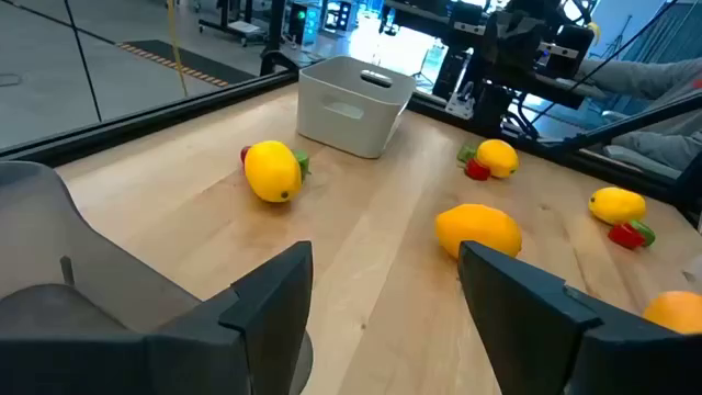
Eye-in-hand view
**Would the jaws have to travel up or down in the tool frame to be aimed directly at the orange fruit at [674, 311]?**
For pointing at the orange fruit at [674, 311], the required vertical shift in gripper coordinates is down.

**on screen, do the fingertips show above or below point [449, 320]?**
The fingertips appear above point [449, 320] in the shot.

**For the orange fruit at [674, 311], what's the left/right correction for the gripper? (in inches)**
Maybe 9.9in right.

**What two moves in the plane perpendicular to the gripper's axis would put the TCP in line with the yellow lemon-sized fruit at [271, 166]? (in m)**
It's 0.085m left and 0.024m down in the gripper's frame.

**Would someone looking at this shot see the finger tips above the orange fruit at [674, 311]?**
Yes.

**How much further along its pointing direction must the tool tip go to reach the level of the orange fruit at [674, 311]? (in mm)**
Estimated 144mm.

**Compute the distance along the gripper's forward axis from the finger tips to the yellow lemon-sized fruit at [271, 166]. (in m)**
Something like 0.216m.

